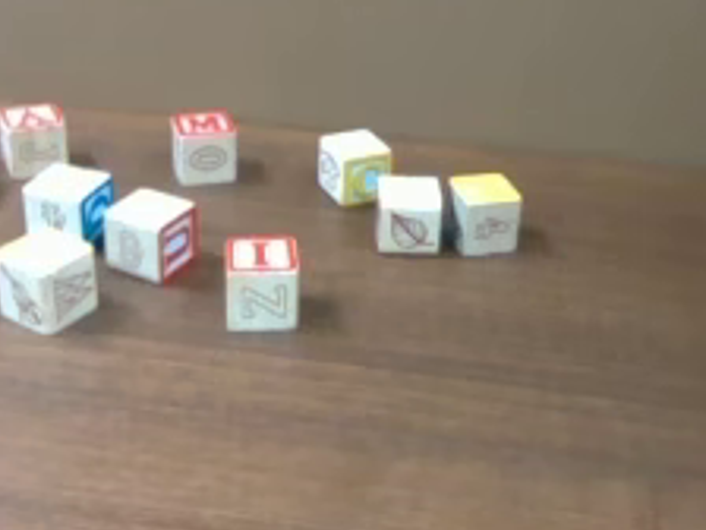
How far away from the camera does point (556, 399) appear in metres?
0.420

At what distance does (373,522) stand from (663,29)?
0.363m

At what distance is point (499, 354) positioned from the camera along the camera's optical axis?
0.445 metres

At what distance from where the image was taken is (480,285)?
1.617 ft

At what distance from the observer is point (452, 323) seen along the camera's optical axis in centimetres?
46.5

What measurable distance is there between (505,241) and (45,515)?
0.259 m

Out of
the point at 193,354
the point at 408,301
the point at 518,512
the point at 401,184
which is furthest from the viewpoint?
the point at 401,184

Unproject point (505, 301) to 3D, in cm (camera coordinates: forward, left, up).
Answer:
(48.2, -7.3, -1.7)

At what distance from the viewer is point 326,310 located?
470 millimetres

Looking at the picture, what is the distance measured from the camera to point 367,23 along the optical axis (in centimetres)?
60.8

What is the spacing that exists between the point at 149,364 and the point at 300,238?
0.397 feet

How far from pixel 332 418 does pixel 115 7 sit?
33.6cm

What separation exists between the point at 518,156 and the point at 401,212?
5.94 inches

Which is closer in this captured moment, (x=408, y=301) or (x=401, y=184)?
(x=408, y=301)

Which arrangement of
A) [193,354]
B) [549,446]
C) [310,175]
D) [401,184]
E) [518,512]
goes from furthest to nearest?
[310,175]
[401,184]
[193,354]
[549,446]
[518,512]

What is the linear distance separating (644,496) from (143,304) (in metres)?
0.231

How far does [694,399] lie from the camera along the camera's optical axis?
0.422 m

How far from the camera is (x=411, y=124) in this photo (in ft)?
2.097

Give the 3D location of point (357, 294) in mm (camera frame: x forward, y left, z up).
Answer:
(484, -4, -13)

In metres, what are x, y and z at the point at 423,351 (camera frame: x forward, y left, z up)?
(0.446, -0.032, -0.037)

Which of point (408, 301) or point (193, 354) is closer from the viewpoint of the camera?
point (193, 354)

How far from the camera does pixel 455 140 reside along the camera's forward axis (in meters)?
0.640
